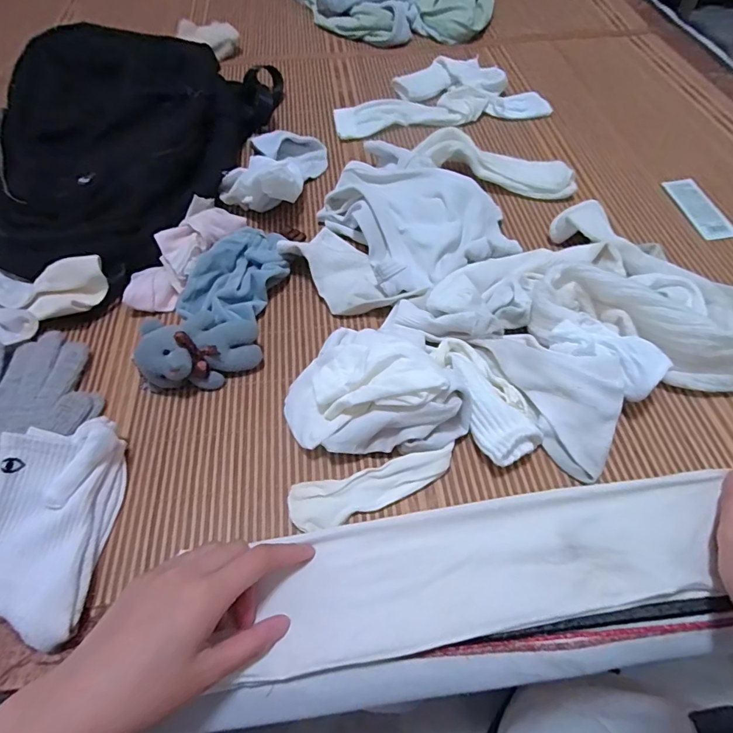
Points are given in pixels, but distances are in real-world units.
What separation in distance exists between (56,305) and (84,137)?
0.897 feet

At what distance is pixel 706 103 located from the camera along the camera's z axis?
2.200 feet

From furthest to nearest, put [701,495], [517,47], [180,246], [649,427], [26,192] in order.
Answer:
[517,47]
[26,192]
[180,246]
[649,427]
[701,495]

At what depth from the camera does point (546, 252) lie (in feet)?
1.589

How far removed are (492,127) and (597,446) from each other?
49.8 cm

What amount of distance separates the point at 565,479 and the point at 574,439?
0.033 m

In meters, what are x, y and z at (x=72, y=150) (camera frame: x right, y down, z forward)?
(-0.375, -0.275, 0.581)

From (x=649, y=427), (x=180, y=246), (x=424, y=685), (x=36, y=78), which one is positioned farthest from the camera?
(x=36, y=78)

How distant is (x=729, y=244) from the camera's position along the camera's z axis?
20.56 inches

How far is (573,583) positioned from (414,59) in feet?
2.740

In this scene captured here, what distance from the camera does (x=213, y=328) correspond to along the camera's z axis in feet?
1.377

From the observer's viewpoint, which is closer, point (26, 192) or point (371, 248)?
point (371, 248)

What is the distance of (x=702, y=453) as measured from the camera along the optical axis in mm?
370

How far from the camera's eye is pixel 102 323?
478mm

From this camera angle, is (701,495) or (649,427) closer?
(701,495)

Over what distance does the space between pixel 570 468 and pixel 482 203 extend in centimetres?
30.4

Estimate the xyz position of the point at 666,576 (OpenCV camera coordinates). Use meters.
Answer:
(0.201, 0.141, 0.305)

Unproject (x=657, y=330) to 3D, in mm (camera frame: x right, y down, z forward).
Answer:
(255, -31, 399)

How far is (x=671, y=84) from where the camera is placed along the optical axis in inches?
27.93

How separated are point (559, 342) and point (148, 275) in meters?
0.418

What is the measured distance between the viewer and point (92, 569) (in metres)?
0.331

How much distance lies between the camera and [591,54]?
0.768m

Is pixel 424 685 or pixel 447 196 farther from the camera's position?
pixel 447 196
